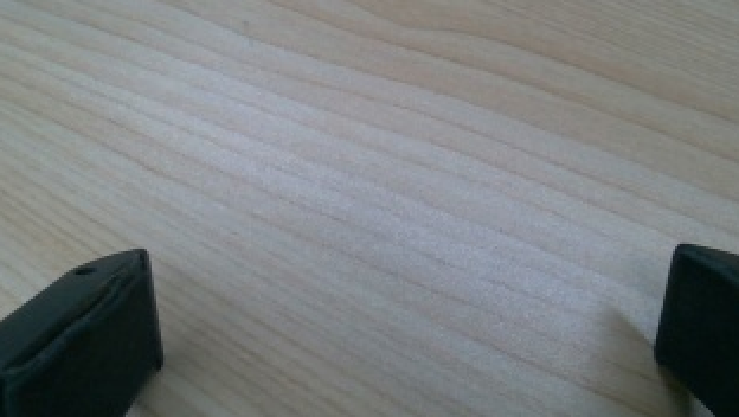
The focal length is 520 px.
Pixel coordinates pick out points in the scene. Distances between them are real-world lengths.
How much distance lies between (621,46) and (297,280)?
105 mm

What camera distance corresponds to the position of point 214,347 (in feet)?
0.325

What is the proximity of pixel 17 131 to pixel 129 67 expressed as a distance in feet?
0.100

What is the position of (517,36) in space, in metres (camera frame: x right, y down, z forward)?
(0.039, -0.046, 0.140)

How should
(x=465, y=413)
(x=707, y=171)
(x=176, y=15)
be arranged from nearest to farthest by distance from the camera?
(x=465, y=413) → (x=707, y=171) → (x=176, y=15)

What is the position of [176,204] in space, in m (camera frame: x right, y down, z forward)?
(-0.043, -0.001, 0.114)

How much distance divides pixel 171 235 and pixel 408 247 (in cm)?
5.1

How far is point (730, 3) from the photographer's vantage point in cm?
14.7

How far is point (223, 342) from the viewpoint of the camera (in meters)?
0.099

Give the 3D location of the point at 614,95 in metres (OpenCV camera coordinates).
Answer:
(0.061, -0.028, 0.131)

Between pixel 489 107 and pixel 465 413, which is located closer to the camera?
pixel 465 413

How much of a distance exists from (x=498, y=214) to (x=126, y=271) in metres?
0.076

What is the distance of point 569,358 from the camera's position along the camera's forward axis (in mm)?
99

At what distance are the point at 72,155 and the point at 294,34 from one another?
0.063 meters

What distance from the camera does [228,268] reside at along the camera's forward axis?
107mm

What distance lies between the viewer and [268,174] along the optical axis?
0.118 metres

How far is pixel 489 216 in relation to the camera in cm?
11.4

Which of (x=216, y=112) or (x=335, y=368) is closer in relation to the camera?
(x=335, y=368)

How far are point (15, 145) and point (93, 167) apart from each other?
0.069 ft

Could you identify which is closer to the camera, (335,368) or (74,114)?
(335,368)

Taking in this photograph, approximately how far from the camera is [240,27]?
14.0cm

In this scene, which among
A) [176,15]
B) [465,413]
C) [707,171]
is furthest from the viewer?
[176,15]

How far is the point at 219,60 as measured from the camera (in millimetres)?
134
